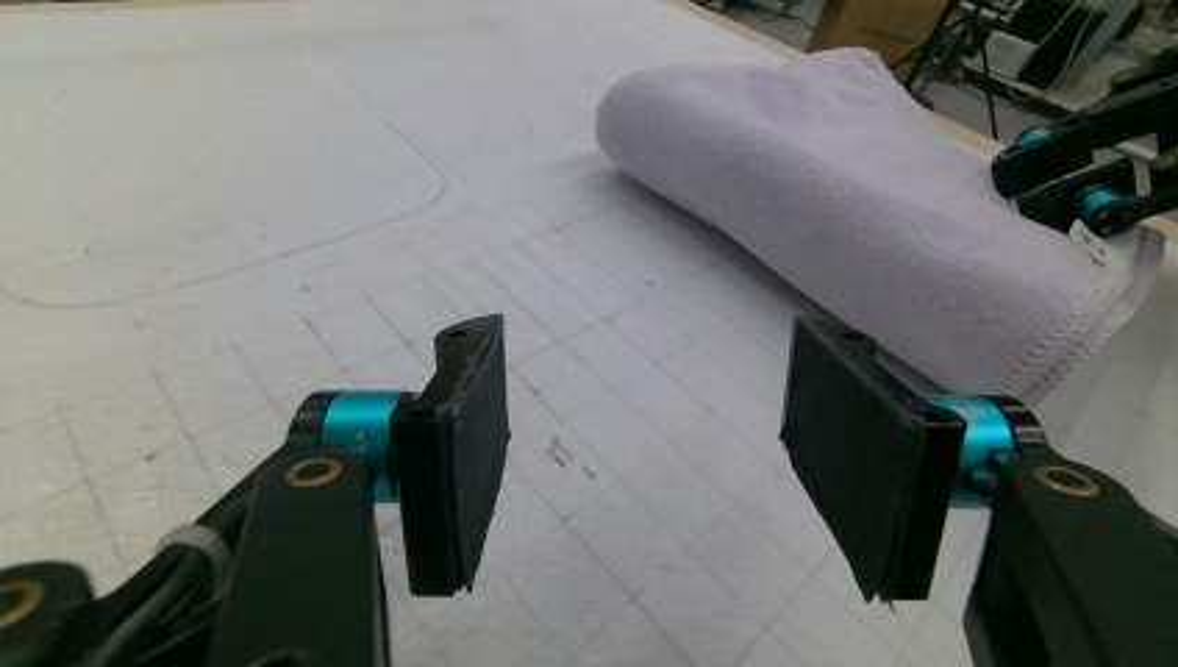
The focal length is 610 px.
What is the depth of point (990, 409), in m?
0.078
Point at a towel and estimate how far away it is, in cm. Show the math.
Pixel: (798, 154)
Endpoints: (665, 67), (1102, 343)
Apparent span = √((1102 − 665)² + (343 − 67)²) = 517 px
True span ≈ 17.8 cm
Depth = focal length × true span ÷ apparent span = 610 × 17.8 ÷ 517 = 21.0 cm
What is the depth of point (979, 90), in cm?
265.2
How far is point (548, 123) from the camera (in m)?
0.301
